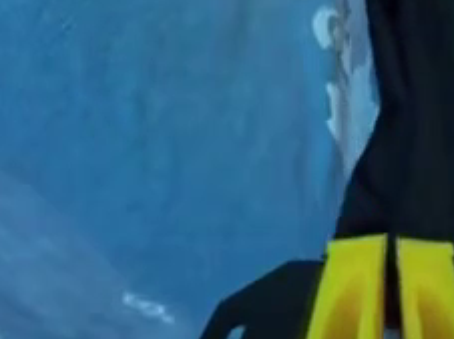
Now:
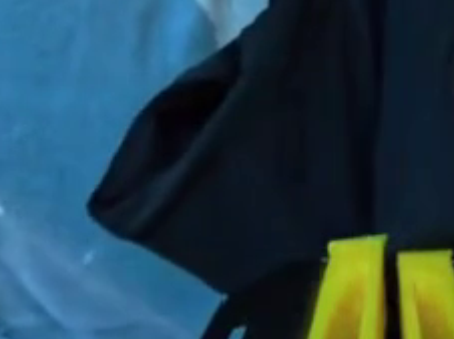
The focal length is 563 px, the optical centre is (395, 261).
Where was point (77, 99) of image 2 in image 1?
[252, 240]
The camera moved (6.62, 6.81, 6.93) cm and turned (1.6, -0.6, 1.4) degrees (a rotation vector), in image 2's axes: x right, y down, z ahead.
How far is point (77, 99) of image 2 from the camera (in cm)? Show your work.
Match in image 1: (252, 240)
Lens distortion: too large to triangulate
Estimated depth ≈ 21.4 cm
